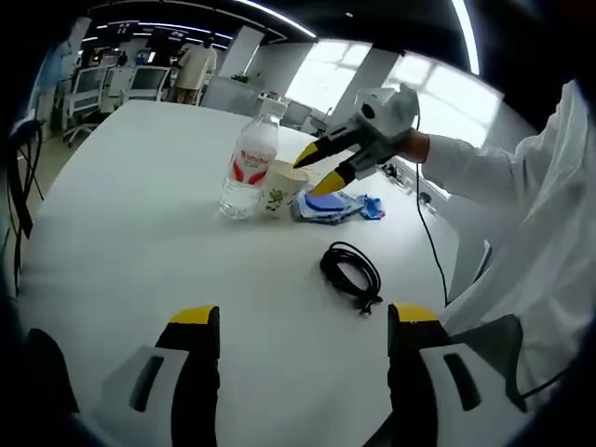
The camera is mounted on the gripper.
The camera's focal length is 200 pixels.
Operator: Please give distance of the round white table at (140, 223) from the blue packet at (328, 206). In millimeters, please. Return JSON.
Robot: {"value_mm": 355}
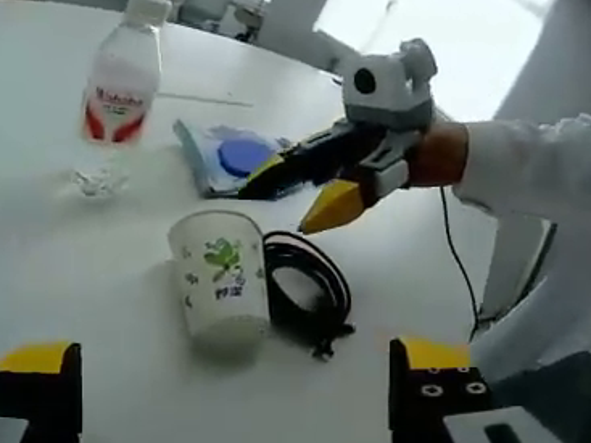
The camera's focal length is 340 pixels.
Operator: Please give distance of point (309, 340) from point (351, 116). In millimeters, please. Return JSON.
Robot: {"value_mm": 207}
